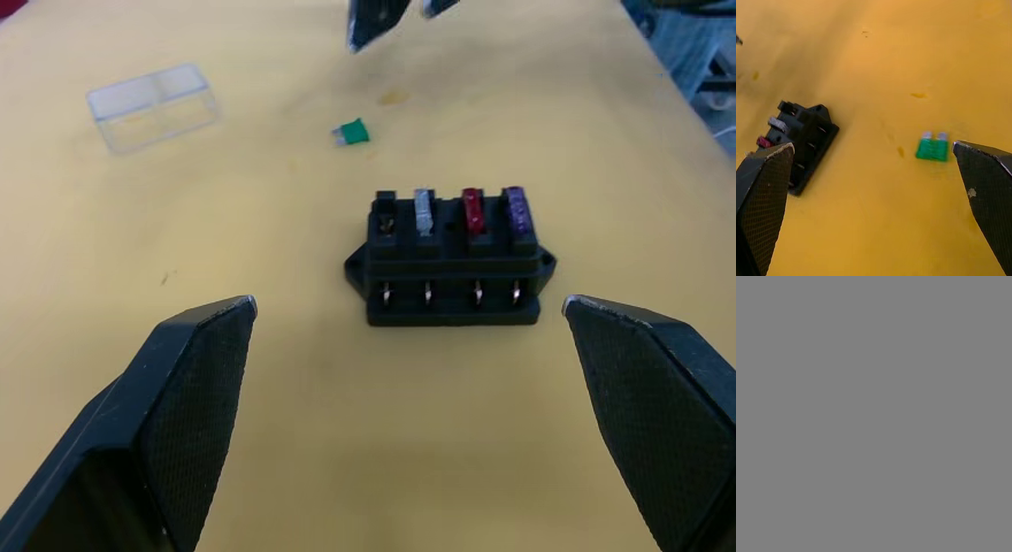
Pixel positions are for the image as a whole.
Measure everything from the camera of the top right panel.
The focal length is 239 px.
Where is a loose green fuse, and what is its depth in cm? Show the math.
Position in the image: (929, 148)
Opposite edges: (918, 144), (948, 147)
Size in pixels = √((948 − 918)² + (147 − 144)²) = 30 px
True size ≈ 1.7 cm
Distance from the camera = focal length × true size ÷ size in pixels = 239 × 1.7 ÷ 30 = 13.5 cm
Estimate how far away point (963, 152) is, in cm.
9.5
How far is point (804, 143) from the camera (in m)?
0.179
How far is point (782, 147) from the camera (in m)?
0.091
